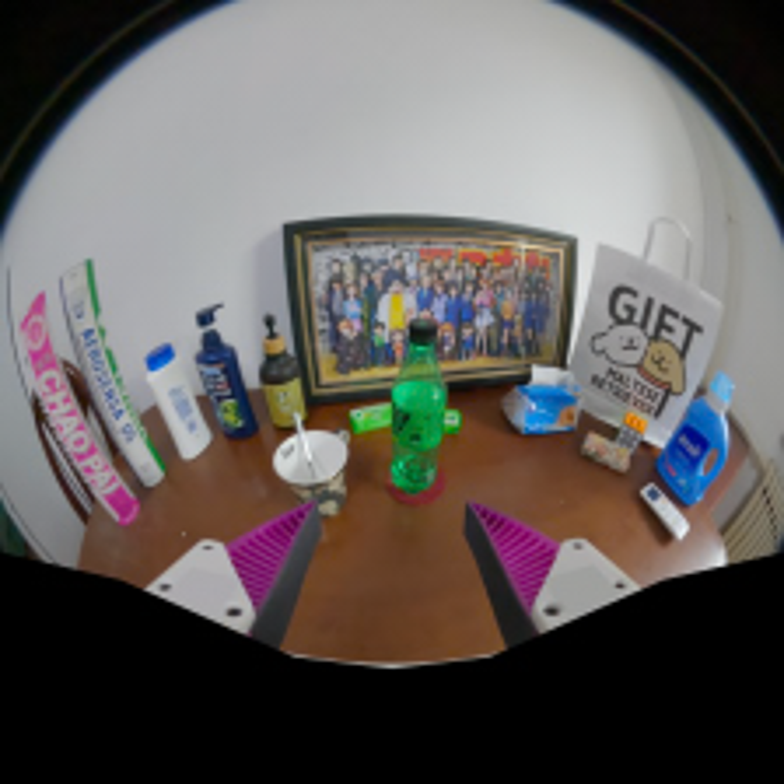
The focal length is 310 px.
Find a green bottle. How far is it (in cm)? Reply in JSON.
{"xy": [418, 390], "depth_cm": 32.3}
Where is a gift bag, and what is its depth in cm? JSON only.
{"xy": [645, 337], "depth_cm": 42.3}
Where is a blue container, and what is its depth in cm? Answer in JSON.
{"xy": [218, 369], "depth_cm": 43.1}
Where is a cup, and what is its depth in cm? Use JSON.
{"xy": [323, 484], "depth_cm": 33.9}
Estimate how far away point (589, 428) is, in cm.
53.2
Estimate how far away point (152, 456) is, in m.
0.391
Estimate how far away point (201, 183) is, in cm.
39.1
